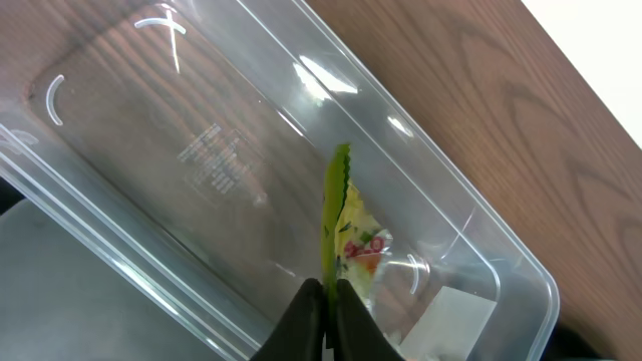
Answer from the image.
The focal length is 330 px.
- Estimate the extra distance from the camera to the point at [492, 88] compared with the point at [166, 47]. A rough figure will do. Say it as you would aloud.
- one hundred three millimetres
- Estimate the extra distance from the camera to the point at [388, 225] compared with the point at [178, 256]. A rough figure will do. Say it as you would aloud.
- fifty-four millimetres
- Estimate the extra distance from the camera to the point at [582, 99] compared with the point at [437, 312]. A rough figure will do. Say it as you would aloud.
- one hundred twenty-six millimetres
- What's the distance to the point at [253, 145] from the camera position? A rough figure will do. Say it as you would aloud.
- two hundred thirty-two millimetres
